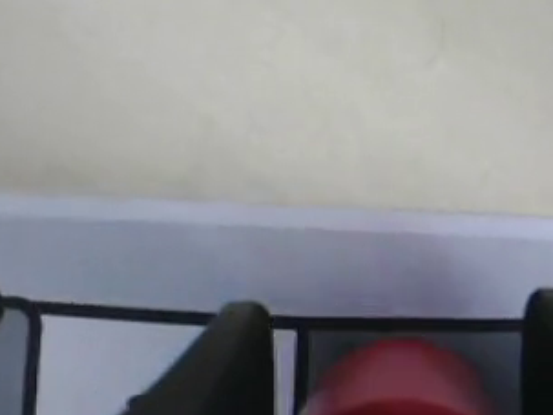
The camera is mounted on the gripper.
### How far is the spot at x=387, y=231 from the spot at x=194, y=291 in millimetres? Tell me briefly.
Somewhere around 36 millimeters.

### More than 70 millimeters between the camera and the spot at x=433, y=364?
Yes

### Find the depth of the spot at x=194, y=291. Use millimetres. Tell me briefly.
Roughly 164 millimeters.

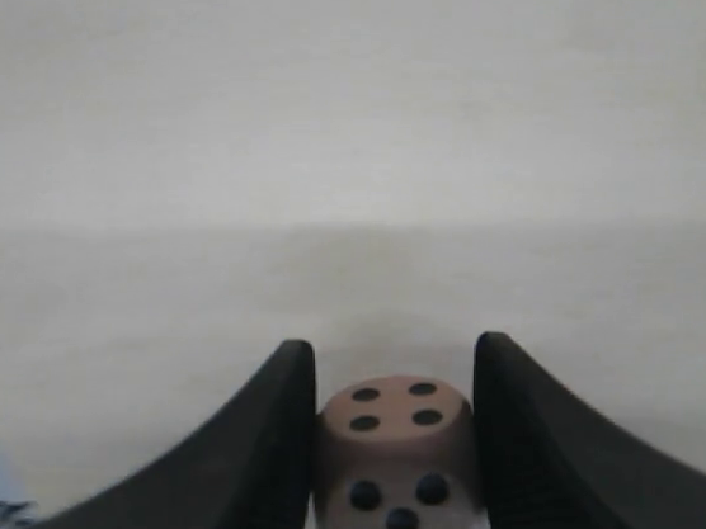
### How far is the spot at x=639, y=20 from the spot at x=297, y=358 in millimetres? Tell me briefly.
Somewhere around 162 millimeters.

### More than 80 millimeters between the camera and the spot at x=673, y=197?
Yes

### Find the depth of the spot at x=210, y=502. Use millimetres. Tell me briefly.
Roughly 65 millimeters.

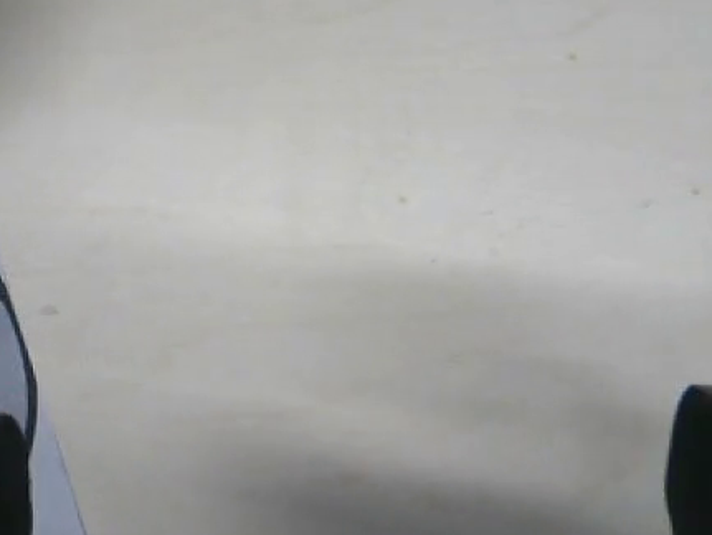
### How far is the spot at x=706, y=78 from the spot at x=706, y=509 in millimetres? Tell me briefly.
Somewhere around 100 millimeters.

### More than 90 millimeters between the camera and the spot at x=154, y=458?
Yes

### Find the depth of the spot at x=626, y=32. Use millimetres. Tell me briefly.
Roughly 179 millimeters.

